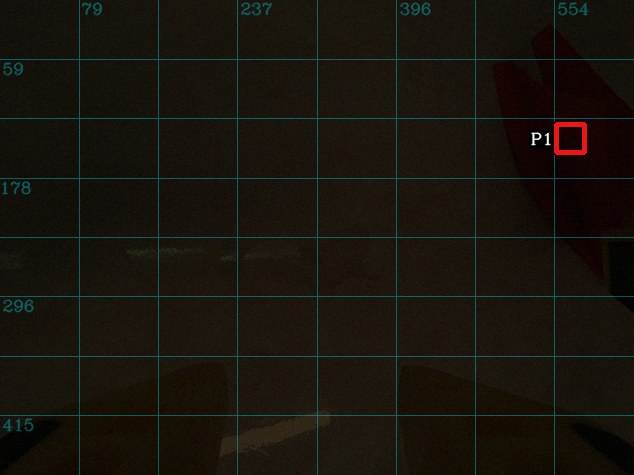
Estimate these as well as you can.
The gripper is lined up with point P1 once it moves 154mm to the right and 25mm up.
